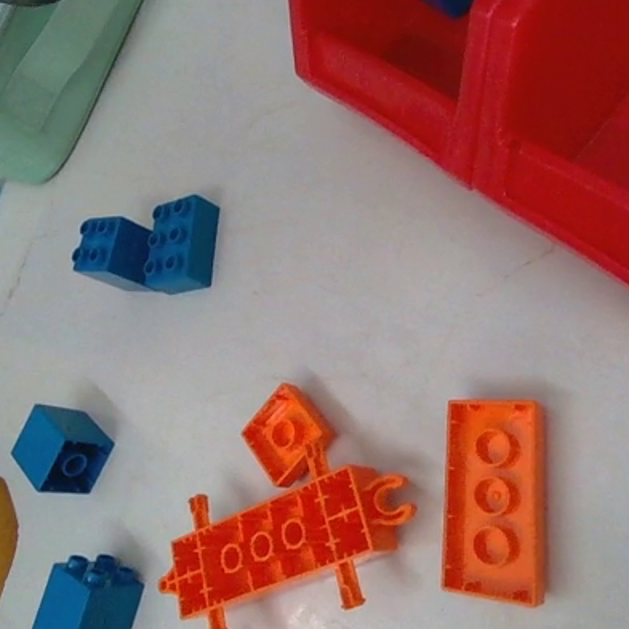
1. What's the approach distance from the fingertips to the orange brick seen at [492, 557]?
Around 7.7 cm to go.
